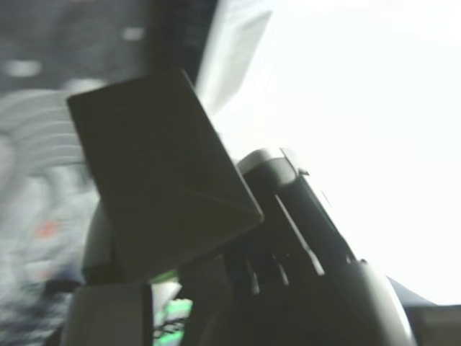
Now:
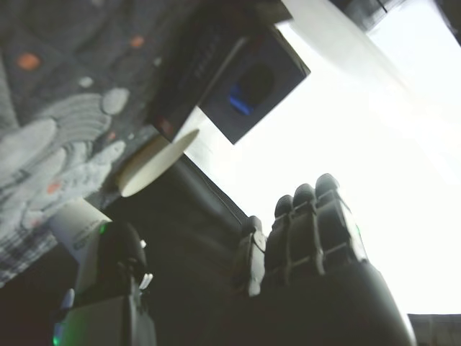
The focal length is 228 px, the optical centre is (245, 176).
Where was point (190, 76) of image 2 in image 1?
[180, 41]
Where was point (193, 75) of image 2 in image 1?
[183, 37]
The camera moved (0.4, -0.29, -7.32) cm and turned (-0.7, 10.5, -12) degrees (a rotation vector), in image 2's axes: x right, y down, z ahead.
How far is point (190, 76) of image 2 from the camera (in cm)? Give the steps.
In image 1: (180, 41)
Lens distortion: small
With the camera's turn undone = (180, 41) rotated by (0.7, -10.5, 12) degrees = (164, 13)
Disparity in y = 13 - 76 = -63 px
Pixels from centre = 13 - 176 = -163 px
Depth = (focal length * move down - pixels from centre * move ahead) / disparity = (228 * (-0.29) - (-163) * (-7.32)) / (-63) = (-66.12 - 1193.16) / (-63) = -1259.28 / (-63) = 20.0 cm
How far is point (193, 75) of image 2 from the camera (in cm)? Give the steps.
In image 1: (183, 37)
Lens distortion: small
With the camera's turn undone = (183, 37) rotated by (0.7, -10.5, 12) degrees = (169, 10)
Disparity in y = 10 - 75 = -65 px
Pixels from centre = 10 - 176 = -166 px
Depth = (focal length * move down - pixels from centre * move ahead) / disparity = (228 * (-0.29) - (-166) * (-7.32)) / (-65) = (-66.12 - 1215.12) / (-65) = -1281.24 / (-65) = 19.7 cm
